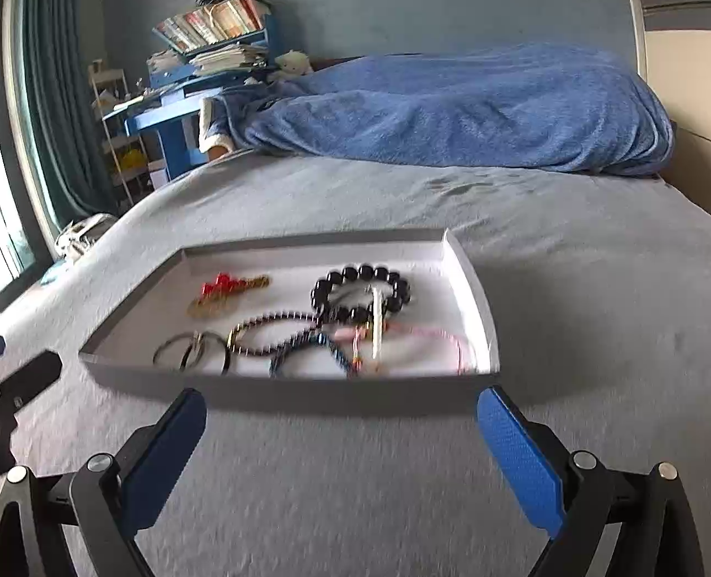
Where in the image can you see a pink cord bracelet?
(431, 342)

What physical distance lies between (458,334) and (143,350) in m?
0.26

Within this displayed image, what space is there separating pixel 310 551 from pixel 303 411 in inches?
3.29

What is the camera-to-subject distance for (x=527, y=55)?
0.80 m

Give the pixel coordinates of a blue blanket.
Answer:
(453, 108)

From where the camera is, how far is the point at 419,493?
0.470 ft

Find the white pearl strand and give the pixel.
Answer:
(375,323)

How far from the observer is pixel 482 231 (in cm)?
39.7

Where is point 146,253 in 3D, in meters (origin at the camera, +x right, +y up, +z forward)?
(-0.309, 0.055, 0.434)

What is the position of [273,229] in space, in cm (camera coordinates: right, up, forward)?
(-11.2, 8.1, 45.1)

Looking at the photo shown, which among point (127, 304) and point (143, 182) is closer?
point (127, 304)

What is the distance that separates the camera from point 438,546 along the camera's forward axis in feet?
0.39

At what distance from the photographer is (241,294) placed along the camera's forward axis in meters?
0.31

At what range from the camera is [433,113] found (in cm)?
76.9

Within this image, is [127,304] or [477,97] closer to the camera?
[127,304]

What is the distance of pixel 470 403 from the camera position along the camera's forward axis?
17.2cm

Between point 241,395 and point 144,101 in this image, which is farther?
point 144,101

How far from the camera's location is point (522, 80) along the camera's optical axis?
72.9 cm

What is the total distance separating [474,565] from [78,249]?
170.8 centimetres

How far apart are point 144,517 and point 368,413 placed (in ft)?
0.45
